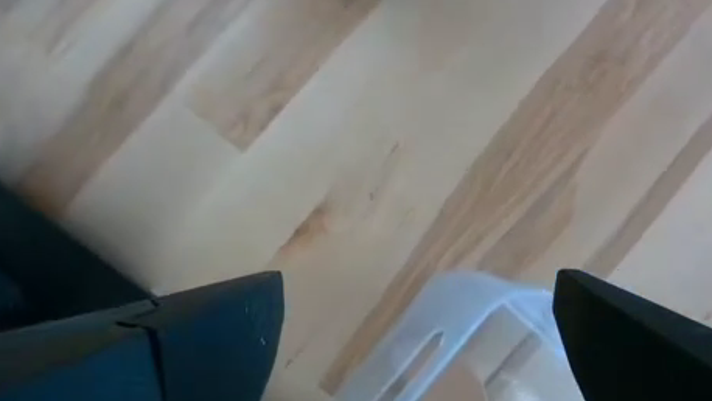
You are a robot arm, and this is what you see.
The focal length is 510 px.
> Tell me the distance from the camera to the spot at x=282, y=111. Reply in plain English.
The spot at x=282, y=111 lies at roughly 24.8 cm from the camera.
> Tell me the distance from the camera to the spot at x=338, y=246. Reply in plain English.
The spot at x=338, y=246 lies at roughly 25.8 cm from the camera.
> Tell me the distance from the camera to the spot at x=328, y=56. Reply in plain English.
The spot at x=328, y=56 lies at roughly 24.9 cm from the camera.
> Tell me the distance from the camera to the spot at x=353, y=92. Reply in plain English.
The spot at x=353, y=92 lies at roughly 25.2 cm from the camera.
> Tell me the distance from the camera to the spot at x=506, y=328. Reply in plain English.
The spot at x=506, y=328 lies at roughly 27.5 cm from the camera.
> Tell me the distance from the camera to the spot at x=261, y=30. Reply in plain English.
The spot at x=261, y=30 lies at roughly 24.3 cm from the camera.
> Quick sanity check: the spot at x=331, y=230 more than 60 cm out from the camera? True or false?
false
